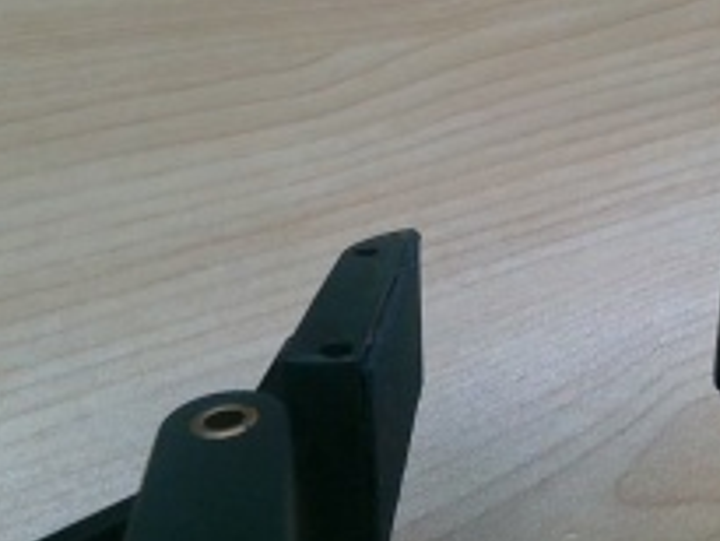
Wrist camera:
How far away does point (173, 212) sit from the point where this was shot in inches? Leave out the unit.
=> 6.7
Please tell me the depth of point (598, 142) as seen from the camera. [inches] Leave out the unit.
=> 7.2
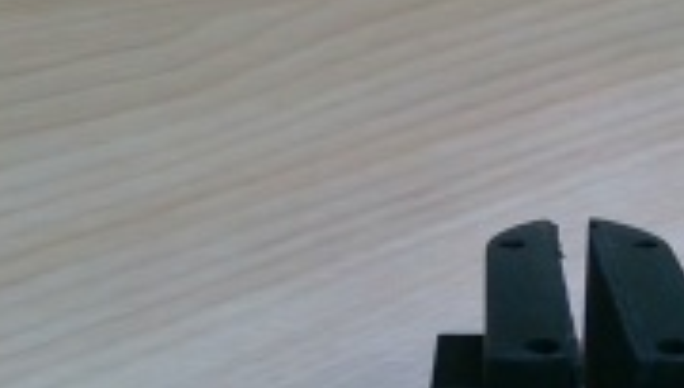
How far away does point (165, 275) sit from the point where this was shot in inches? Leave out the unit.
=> 6.3
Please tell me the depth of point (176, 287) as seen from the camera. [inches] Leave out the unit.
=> 6.3
